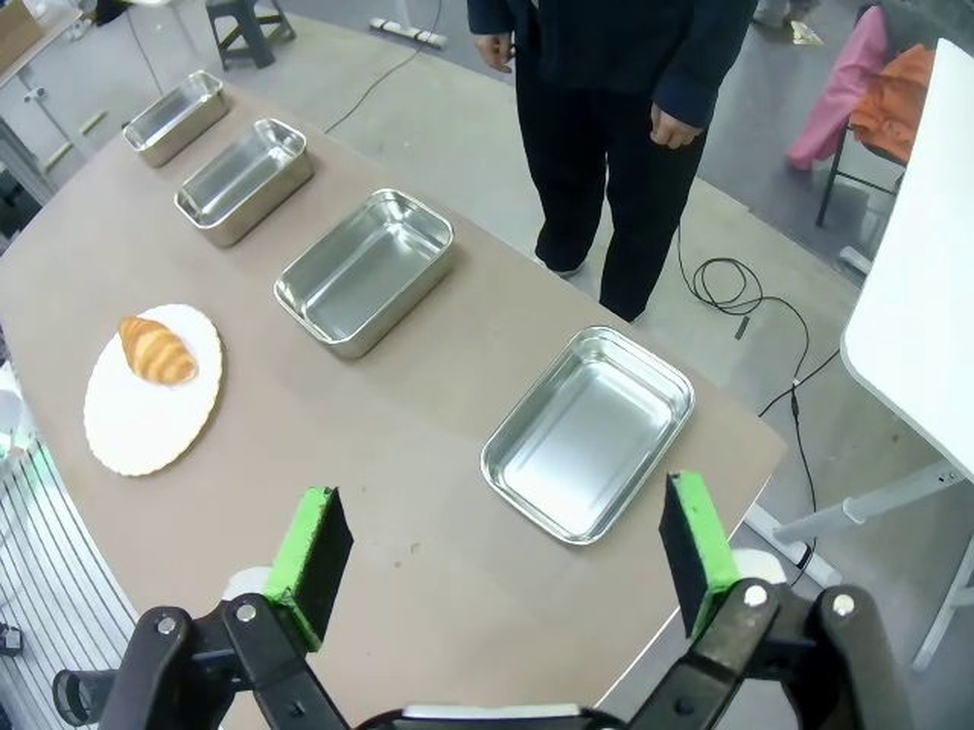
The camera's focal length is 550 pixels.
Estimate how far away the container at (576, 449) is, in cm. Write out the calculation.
Real span ≈ 18.4 cm
Opposite edges: (527, 514), (647, 353)
Span in the image = √((647 − 527)² + (514 − 353)²) = 201 px
Depth = focal length × real span / span in the image = 550 × 18.4 / 201 = 50.3 cm
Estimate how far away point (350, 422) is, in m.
0.549
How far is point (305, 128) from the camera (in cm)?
74.9
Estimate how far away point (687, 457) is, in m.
0.506
